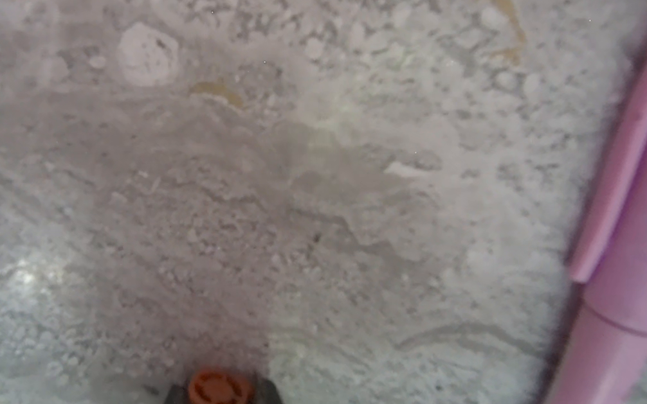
Estimate, in the real 3D scene, the distance from point (22, 385) to point (9, 54). (Unit: millimeters) approximately 66 mm
Checking: how far is point (233, 203) from point (318, 97) (millimeters)? approximately 25 mm
Q: distance between point (504, 26) and point (167, 174) (millimeters)? approximately 66 mm
In this picture, how far from the camera is point (167, 174) (millimeters)? approximately 77 mm
How far off is point (233, 203) from whoever took this picture (millimeters)? approximately 83 mm
How far into the scene is point (504, 26), counting from the camera (millimeters)? approximately 85 mm
From this vantage point, how far off is point (318, 97) (millimeters)? approximately 80 mm
